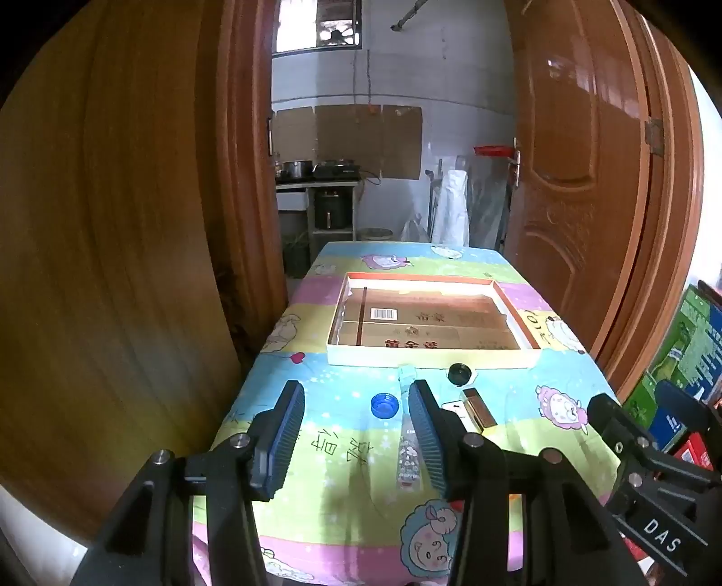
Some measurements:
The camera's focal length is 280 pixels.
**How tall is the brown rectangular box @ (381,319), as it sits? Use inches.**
1.3

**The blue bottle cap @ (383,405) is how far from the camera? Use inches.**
11.5

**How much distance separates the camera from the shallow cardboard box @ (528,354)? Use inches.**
12.7

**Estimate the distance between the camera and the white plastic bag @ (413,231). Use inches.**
61.5

